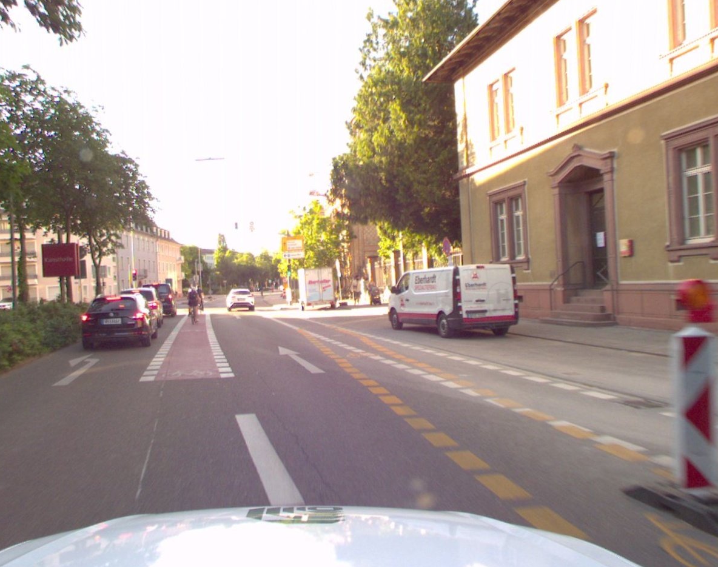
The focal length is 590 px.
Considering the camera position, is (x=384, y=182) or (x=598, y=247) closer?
(x=598, y=247)

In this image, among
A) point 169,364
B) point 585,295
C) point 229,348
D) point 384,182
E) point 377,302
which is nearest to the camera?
point 169,364

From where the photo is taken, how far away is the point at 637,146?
1591cm

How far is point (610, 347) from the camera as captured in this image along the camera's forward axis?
43.6ft

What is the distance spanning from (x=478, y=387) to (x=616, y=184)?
400 inches

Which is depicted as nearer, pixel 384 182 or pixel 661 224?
pixel 661 224

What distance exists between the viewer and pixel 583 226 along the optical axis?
19203 mm

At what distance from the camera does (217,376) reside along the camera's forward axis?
10.1 metres

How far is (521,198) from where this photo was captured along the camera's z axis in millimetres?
21654

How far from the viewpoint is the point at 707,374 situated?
427cm

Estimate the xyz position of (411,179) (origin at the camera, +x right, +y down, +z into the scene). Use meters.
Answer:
(2.12, -4.45, 26.13)

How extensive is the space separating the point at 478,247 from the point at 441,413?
59.2 ft

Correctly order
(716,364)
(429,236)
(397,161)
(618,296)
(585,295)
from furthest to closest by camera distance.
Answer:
(429,236), (397,161), (585,295), (618,296), (716,364)

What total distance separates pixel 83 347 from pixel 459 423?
41.4 feet

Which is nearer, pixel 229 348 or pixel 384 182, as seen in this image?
pixel 229 348

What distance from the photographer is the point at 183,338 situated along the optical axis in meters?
17.8

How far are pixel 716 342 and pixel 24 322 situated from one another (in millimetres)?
14768

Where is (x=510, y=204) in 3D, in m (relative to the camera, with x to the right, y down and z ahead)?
(5.33, -2.82, 22.15)

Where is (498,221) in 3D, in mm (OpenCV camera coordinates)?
(5129, -2310, 23190)

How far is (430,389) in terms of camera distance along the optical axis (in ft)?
28.9

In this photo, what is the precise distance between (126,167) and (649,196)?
20.1 m

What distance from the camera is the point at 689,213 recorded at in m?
14.7

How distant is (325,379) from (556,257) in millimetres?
12108
